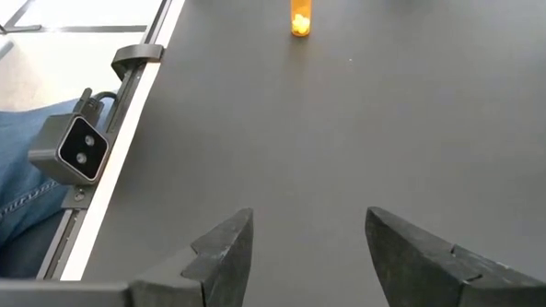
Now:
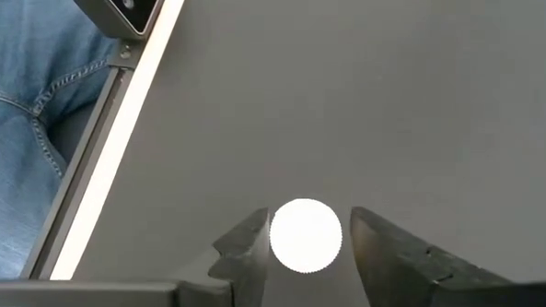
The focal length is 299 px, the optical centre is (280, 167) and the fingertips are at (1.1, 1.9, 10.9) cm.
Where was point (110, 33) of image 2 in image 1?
[65, 182]
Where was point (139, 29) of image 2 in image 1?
[90, 176]
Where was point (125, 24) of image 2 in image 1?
[78, 175]
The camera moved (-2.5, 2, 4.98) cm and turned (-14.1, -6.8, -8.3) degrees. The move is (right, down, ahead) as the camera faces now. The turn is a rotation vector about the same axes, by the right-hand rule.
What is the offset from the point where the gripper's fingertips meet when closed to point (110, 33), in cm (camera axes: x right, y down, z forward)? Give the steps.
In image 1: (65, 182)
Lens distortion: small
With the camera's turn undone = (65, 182) rotated by (14.1, 6.8, 8.3) degrees = (115, 82)
Parallax in y = 82 - 33 = 49 px
Pixels from centre = 82 - 167 = -85 px
Depth = (focal length × move down - pixels from centre × move ahead) / parallax = (299 × 2 - (-85) × 4.98) / 49 = (598 - (-423.3)) / 49 = 1021.3 / 49 = 20.8 cm
Right of the camera ≈ -12.0 cm
Down from the camera ≈ -9.4 cm
Offset = (right, down, depth) - fingertips = (-12.0, -9.4, 20.8) - (1.1, 1.9, 10.9) = (-13.1, -11.3, 9.9) cm
Between the fingers? no
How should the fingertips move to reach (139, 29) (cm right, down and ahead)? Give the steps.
In image 1: (90, 176)
Lens distortion: small
With the camera's turn undone = (90, 176) rotated by (14.1, 6.8, 8.3) degrees = (137, 79)
Parallax in y = 79 - 29 = 50 px
Pixels from centre = 79 - 167 = -88 px
Depth = (focal length × move down - pixels from centre × move ahead) / parallax = (299 × 2 - (-88) × 4.98) / 50 = (598 - (-438.24)) / 50 = 1036.24 / 50 = 20.7 cm
Right of the camera = (x - centre x) × depth / focal length = (139 - 280) × 20.7 / 299 = -9.8 cm
Down from the camera = (y - centre y) × depth / focal length = (29 - 167) × 20.7 / 299 = -9.6 cm
Offset = (right, down, depth) - fingertips = (-9.8, -9.6, 20.7) - (1.1, 1.9, 10.9) = (-10.9, -11.5, 9.8) cm
Between the fingers? no
